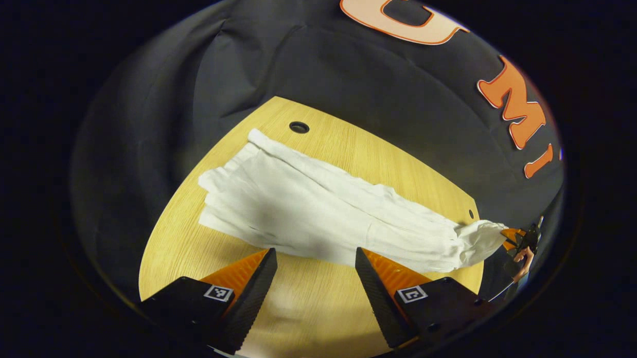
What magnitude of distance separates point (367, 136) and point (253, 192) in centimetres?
43.4

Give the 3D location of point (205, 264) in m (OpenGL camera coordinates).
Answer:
(-0.167, -0.142, -0.168)

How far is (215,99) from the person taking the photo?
344mm

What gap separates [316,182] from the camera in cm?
32.2

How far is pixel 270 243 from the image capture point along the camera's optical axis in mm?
229

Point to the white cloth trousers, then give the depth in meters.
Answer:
[317, 212], 0.287 meters

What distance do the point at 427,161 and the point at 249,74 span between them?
2.351 feet

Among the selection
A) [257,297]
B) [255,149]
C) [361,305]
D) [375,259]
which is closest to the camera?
[257,297]

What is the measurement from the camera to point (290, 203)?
0.918ft

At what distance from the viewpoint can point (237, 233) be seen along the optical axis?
218mm

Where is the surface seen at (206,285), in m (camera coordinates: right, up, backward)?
(-0.065, -0.069, -0.059)

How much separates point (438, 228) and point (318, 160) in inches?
16.27

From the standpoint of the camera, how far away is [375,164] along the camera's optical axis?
1.470 feet

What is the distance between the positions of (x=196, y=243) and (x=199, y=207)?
7.0 centimetres

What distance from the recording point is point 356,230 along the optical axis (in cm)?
29.1

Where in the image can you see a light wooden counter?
(317,309)

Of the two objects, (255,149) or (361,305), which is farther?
(255,149)

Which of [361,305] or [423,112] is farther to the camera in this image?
[423,112]

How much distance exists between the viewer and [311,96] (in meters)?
0.482
